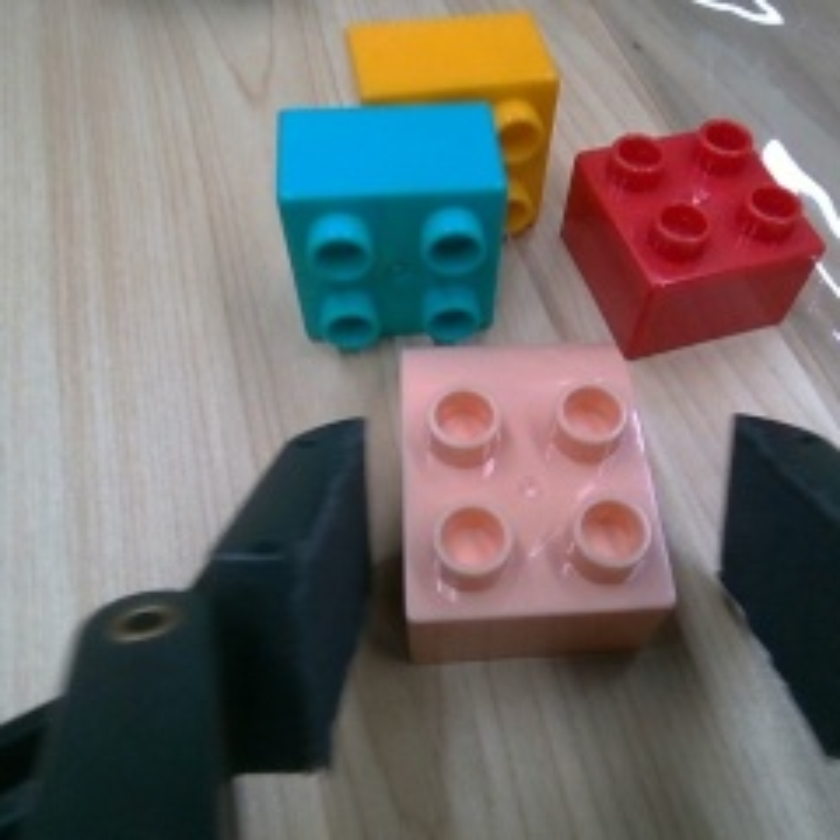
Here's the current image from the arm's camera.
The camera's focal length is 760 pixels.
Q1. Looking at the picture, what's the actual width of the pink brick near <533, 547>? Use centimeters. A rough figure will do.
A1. Somewhere near 3 cm.

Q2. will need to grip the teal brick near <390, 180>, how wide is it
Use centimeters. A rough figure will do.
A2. Probably around 3 cm.

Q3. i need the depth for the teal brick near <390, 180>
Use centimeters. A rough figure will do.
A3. It's roughly 10 cm from the lens.

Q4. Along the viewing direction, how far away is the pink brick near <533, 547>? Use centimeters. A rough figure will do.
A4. The camera is 8 cm from the pink brick near <533, 547>.

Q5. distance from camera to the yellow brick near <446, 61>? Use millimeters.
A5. Roughly 118 mm.

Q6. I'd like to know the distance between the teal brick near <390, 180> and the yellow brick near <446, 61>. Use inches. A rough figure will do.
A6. My estimate is 1 in.

